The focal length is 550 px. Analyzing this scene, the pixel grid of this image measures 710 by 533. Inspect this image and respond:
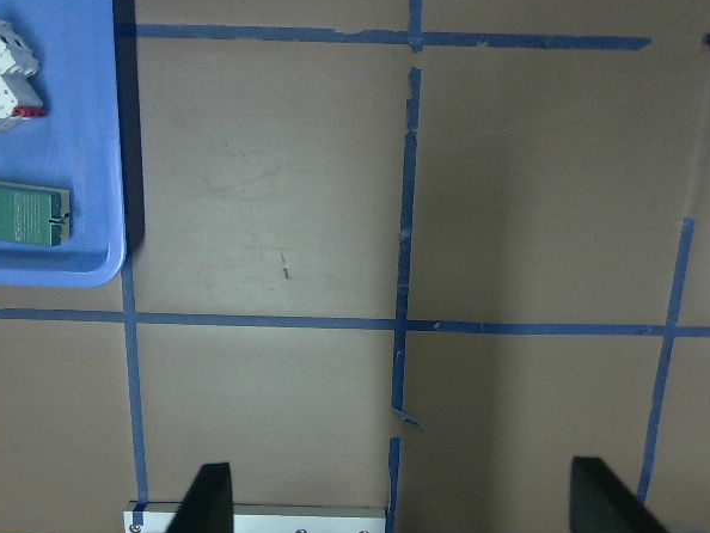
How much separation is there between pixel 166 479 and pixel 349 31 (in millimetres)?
437

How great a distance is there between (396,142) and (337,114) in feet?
0.173

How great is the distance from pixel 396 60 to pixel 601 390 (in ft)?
1.131

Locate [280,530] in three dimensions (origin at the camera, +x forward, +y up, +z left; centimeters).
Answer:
(53.0, -25.4, 7.2)

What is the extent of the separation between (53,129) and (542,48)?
1.297 ft

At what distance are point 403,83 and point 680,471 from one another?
0.447 metres

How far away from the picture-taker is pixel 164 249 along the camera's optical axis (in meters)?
0.474

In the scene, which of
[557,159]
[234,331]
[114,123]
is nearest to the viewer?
[114,123]

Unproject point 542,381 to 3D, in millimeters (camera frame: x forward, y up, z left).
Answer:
(504, -106, -171)

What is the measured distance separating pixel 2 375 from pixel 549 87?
53.8cm

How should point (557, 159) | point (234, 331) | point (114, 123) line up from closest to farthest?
1. point (114, 123)
2. point (557, 159)
3. point (234, 331)

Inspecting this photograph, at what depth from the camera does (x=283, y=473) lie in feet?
1.728

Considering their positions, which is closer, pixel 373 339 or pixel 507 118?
pixel 507 118

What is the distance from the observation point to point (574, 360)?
0.499m

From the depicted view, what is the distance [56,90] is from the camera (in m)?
0.439

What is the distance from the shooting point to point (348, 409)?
0.511 meters

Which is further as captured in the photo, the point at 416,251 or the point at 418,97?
the point at 416,251

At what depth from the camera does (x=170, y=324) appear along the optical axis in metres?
0.492

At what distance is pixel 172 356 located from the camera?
1.636 ft

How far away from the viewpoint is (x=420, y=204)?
46.5 centimetres

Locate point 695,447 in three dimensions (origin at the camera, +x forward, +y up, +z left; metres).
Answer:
(0.521, -0.172, -0.322)

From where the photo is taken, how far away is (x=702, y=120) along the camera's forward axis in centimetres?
44.9
